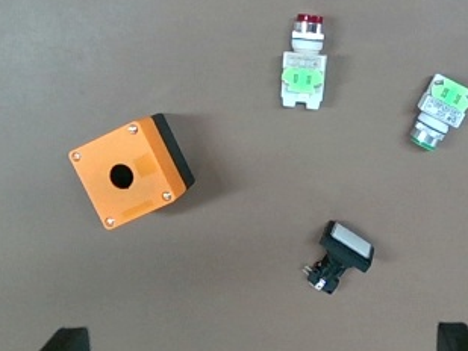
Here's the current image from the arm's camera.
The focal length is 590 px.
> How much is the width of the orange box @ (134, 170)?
about 0.090 metres
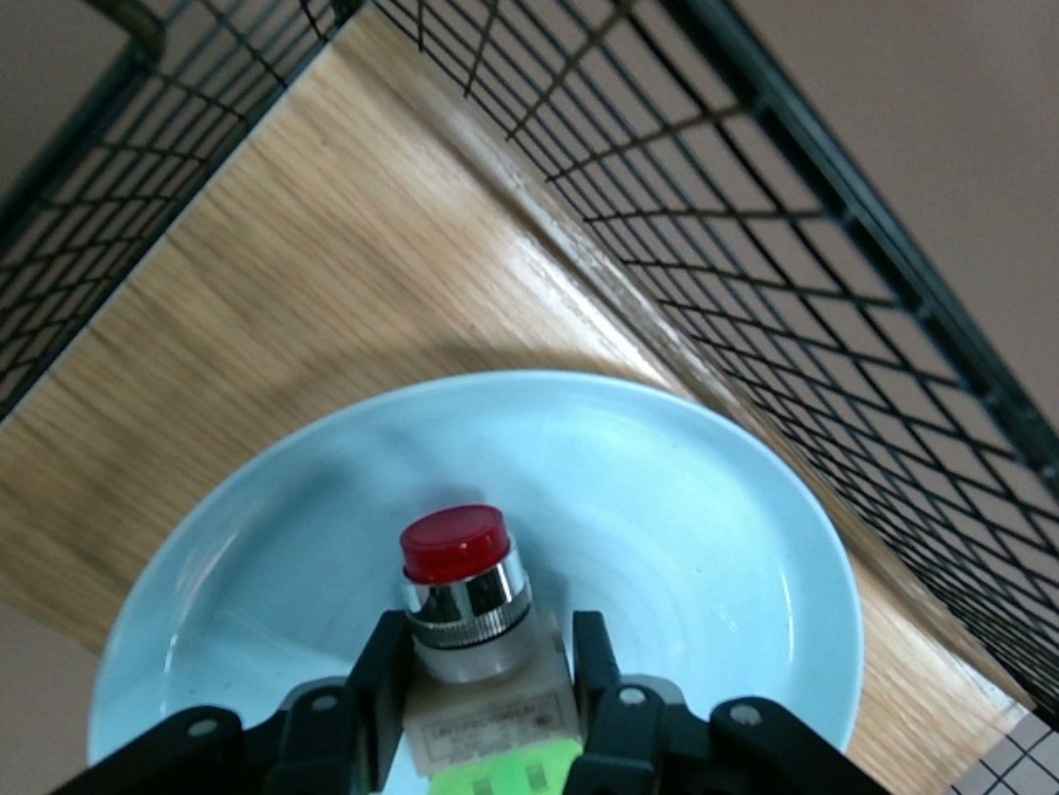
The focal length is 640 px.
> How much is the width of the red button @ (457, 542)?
about 0.022 metres
